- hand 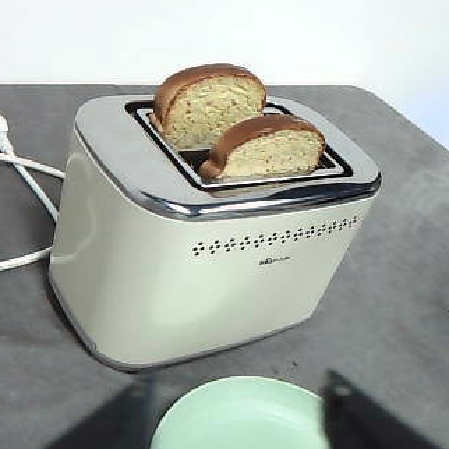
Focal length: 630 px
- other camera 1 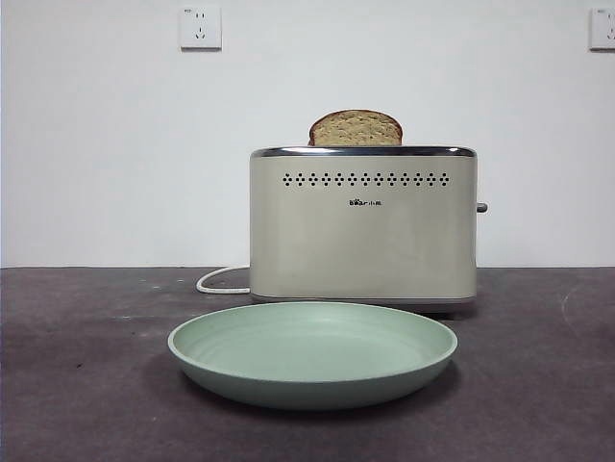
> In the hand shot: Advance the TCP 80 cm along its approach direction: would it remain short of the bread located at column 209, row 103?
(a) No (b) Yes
a
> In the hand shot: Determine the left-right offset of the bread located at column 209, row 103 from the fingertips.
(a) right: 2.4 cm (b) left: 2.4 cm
b
